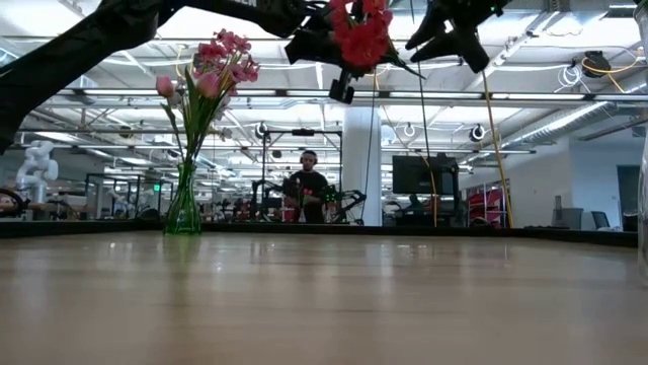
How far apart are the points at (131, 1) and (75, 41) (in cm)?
9.0
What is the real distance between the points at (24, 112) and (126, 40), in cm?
16.2
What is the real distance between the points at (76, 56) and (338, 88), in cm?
37.6
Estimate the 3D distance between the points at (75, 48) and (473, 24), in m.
0.562
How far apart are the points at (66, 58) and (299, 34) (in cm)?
36.5
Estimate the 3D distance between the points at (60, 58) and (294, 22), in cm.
35.8
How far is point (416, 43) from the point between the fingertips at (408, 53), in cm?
2.2
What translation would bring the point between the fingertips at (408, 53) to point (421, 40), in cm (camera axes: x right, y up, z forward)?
2.2, 2.2, -0.2
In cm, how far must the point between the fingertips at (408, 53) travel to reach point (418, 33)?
3.3
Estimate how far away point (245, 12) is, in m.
0.576
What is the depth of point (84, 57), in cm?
44.1
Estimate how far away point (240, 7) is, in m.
0.561
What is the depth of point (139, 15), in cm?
46.4
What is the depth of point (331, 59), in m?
0.593
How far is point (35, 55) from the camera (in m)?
0.415
